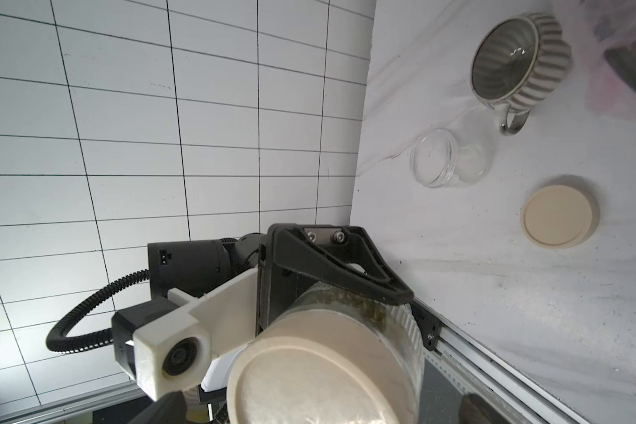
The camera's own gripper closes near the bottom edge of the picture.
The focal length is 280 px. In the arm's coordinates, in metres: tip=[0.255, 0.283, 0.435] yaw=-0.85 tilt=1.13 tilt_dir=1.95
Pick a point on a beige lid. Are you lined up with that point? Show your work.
Beige lid: pixel (561, 210)
Spot straight below the gripper: (347, 399)
Offset right in the image ≈ -0.110 m (measured in the arm's xy plane; from this camera angle, the point appears right of the landing spot)
Offset up in the image ≈ 0.057 m
Image right, in the arm's axes = (cos(yaw), sin(yaw)) = (cos(-0.85), sin(-0.85)) = (0.660, -0.751)
Image up, in the arm's axes = (-sin(yaw), cos(yaw)) = (0.751, 0.660)
Move = offset right * image right + offset up * image up = -0.110 * (0.660, -0.751) + 0.057 * (0.751, 0.660) = (-0.030, 0.120) m
Goal = tip + move = (0.255, 0.283) + (-0.030, 0.120) = (0.225, 0.403) m
Distance to move = sqrt((-0.030)^2 + 0.120^2) = 0.124 m
Lined up (within 0.02 m)? 0.124 >= 0.02, so no
